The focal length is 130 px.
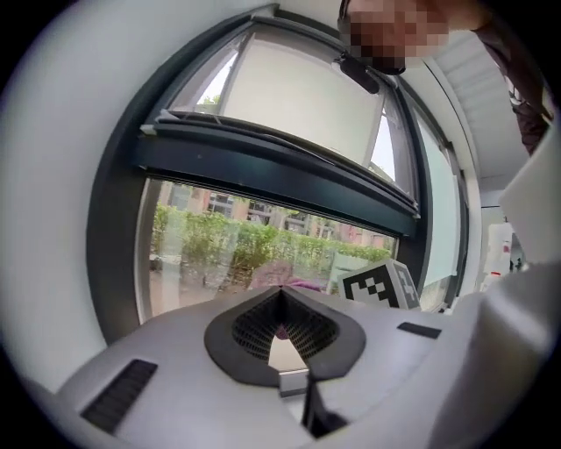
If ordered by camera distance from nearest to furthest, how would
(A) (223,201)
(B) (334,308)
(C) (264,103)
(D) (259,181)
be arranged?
(B) (334,308), (D) (259,181), (A) (223,201), (C) (264,103)

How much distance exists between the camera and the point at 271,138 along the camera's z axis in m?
0.22

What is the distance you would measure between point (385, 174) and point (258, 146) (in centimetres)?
63.4

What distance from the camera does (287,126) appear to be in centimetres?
50.9

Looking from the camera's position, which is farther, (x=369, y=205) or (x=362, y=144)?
(x=362, y=144)

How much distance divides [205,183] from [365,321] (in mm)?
323

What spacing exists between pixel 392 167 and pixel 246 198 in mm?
665

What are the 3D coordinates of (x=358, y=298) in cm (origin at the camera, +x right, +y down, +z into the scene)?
(7.7, 7.4, 10.8)

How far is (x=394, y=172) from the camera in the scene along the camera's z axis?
47.3 cm

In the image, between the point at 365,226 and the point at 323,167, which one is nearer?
the point at 323,167

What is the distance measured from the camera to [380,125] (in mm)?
532

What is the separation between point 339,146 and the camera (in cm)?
56.7

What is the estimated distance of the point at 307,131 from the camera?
527 millimetres

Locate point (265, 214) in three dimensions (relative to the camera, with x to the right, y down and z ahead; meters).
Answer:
(-0.037, -0.022, 0.342)

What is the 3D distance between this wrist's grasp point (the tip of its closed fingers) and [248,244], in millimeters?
246

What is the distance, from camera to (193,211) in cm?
30.0

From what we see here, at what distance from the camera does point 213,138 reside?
7.81 inches

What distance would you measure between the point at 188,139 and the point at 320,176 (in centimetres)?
26.7

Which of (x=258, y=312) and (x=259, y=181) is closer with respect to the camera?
(x=258, y=312)

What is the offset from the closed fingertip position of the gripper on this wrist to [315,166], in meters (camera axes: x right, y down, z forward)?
(0.062, -0.165, 0.133)

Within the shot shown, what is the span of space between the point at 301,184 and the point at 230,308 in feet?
0.76

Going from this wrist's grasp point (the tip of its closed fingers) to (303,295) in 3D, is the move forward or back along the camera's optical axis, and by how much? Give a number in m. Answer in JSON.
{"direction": "back", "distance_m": 0.023}

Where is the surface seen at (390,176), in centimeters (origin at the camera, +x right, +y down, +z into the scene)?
(51.3, -21.4, 48.8)

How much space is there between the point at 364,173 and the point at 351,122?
513mm

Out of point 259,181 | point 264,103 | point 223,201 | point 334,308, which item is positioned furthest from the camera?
point 264,103

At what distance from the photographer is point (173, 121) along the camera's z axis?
0.564 ft

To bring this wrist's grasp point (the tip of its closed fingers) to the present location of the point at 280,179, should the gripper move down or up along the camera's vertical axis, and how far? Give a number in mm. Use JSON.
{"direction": "up", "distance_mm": 135}
